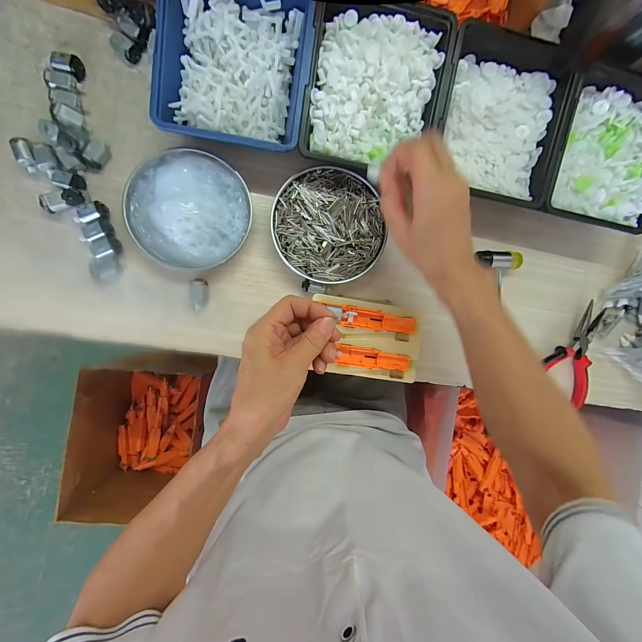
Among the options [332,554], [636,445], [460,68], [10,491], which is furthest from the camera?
[10,491]

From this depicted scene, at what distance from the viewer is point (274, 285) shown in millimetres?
358

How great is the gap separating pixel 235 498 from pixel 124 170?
405mm

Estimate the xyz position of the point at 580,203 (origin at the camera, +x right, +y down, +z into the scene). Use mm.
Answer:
(311, -141, 355)

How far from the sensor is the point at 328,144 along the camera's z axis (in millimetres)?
315

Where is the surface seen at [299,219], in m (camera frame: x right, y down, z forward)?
(-0.025, -0.117, 0.343)

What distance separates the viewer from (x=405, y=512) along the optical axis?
27.0 cm

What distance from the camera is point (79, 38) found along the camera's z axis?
0.33 m

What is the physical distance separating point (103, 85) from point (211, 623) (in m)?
0.53

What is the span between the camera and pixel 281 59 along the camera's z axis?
318 mm

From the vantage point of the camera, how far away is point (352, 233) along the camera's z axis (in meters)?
0.35

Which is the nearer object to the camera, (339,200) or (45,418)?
(339,200)

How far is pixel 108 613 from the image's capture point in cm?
23.4

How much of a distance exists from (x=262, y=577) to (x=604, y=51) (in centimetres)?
71.5

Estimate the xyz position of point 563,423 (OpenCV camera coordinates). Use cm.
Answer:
(20.0, 8.4, 24.5)

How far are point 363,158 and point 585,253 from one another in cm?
34.8

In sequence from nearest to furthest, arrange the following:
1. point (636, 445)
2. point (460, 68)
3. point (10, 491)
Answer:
1. point (460, 68)
2. point (636, 445)
3. point (10, 491)

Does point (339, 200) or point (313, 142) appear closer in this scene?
point (313, 142)

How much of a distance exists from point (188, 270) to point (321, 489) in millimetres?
306

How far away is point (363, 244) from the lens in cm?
35.3

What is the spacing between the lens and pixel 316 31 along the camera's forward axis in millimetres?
295

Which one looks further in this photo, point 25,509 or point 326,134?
point 25,509
